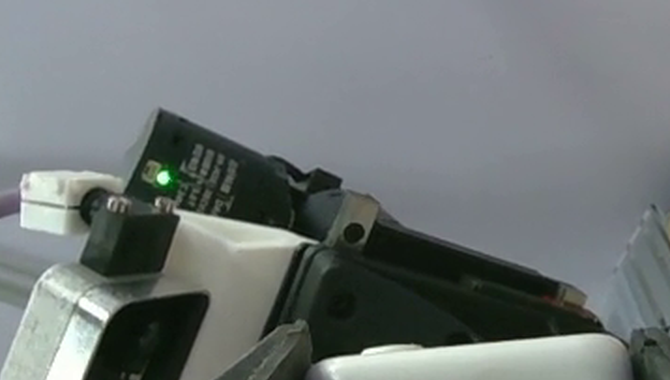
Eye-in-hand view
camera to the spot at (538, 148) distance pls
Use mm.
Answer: Depth: 758 mm.
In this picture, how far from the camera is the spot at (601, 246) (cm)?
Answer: Around 79.0 cm.
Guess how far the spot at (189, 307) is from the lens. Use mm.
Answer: That's 218 mm.
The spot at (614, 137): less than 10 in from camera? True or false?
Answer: False.
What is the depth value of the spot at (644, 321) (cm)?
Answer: Somewhere near 70.6 cm.
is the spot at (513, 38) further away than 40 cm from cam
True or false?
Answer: True.
